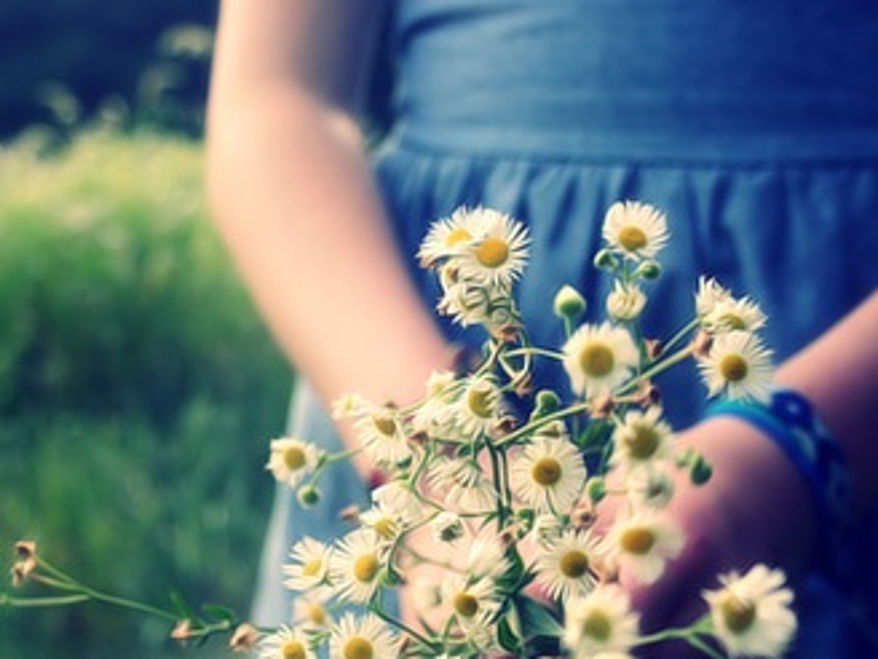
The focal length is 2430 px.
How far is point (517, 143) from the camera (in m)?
0.950
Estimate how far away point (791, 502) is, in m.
0.732
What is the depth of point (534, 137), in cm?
94.5
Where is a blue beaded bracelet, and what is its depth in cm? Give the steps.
Position in the image: (804, 459)
Opposite edges: (769, 400), (847, 531)
Apparent size = √((847 − 769)² + (531 − 400)²) = 152 px
Physical size ≈ 4.7 cm
Distance from the camera = focal length × physical size / apparent size = 2430 × 4.7 / 152 = 75.1 cm
